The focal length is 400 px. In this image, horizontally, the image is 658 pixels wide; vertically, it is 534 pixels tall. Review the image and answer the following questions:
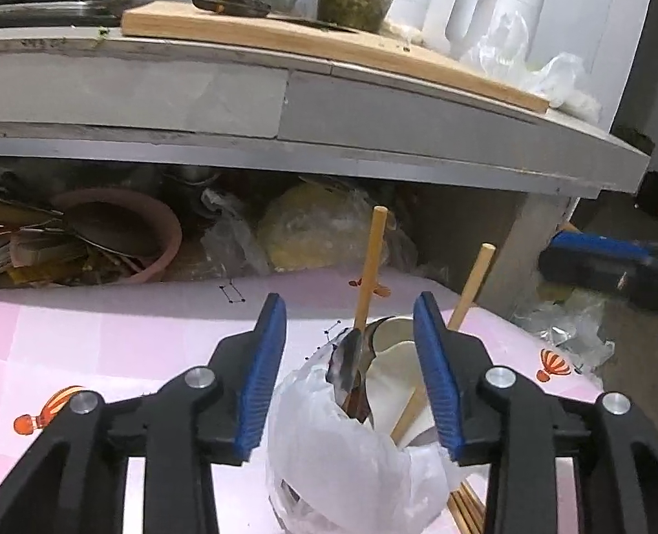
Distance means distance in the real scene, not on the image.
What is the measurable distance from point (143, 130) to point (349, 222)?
333 mm

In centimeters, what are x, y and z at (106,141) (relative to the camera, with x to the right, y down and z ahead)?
(-17.3, -9.0, 25.9)

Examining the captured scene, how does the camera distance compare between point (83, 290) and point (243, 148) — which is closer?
point (243, 148)

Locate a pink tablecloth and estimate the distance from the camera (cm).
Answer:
(103, 352), 35.7 cm

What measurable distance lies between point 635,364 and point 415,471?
176.2 centimetres

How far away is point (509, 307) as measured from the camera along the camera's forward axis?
26.42 inches

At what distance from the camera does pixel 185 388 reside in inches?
3.24

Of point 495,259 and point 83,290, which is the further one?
point 495,259

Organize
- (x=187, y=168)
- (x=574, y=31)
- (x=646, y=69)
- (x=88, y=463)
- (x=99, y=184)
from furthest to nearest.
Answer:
(x=646, y=69), (x=574, y=31), (x=187, y=168), (x=99, y=184), (x=88, y=463)

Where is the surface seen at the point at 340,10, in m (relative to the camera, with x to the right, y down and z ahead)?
(0.014, -0.411, 0.545)

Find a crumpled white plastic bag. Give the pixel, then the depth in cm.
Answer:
[342,468], 18.3 cm

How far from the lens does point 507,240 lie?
0.556m

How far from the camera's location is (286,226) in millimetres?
559

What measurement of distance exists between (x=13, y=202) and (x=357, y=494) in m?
0.631

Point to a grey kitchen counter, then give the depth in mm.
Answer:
(220, 100), 269 mm

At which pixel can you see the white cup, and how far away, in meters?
(401,365), 0.235 meters

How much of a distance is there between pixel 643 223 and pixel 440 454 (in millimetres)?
4179

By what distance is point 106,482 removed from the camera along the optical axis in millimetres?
64

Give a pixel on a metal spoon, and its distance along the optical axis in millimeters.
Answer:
(347,365), 219 millimeters

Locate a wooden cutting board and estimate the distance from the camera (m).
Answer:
(323, 39), 0.274 m

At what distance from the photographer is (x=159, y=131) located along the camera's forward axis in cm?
26.9

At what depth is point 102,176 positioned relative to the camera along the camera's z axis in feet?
2.114

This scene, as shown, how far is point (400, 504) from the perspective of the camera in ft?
0.581
